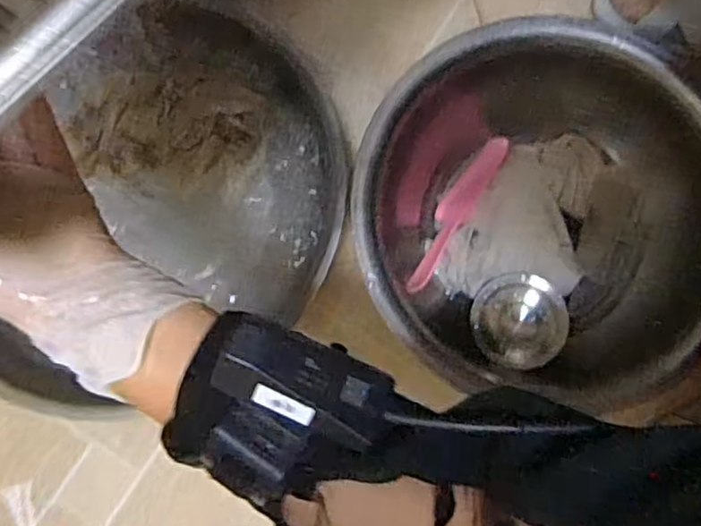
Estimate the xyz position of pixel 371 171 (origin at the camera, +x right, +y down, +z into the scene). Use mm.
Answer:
(18, -78, 534)

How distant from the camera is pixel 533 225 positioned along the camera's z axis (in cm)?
55.6

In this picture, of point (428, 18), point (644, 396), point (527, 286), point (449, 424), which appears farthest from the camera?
point (428, 18)

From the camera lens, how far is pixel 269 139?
57.6cm

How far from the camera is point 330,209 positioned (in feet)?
1.85

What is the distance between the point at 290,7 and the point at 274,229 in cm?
22.0

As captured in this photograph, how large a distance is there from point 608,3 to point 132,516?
64.6 centimetres

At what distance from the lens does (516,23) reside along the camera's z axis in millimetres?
530

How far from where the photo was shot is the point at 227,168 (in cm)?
57.5

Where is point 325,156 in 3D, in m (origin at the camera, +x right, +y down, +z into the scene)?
(-0.022, -0.096, 0.573)

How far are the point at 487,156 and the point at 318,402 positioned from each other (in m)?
0.39

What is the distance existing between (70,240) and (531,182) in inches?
15.32

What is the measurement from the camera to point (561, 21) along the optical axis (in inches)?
20.73

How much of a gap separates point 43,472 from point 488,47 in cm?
52.5

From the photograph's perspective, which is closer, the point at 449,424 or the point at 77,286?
the point at 449,424

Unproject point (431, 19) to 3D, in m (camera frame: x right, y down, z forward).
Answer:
(0.082, -0.250, 0.637)

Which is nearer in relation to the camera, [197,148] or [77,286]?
[77,286]

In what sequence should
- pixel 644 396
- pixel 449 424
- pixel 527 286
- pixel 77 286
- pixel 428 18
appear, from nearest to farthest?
pixel 449 424
pixel 77 286
pixel 644 396
pixel 527 286
pixel 428 18

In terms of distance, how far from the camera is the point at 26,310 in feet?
0.97

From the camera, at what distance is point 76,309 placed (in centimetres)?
29.6

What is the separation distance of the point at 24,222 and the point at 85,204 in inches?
1.38

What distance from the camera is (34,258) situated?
0.30 meters
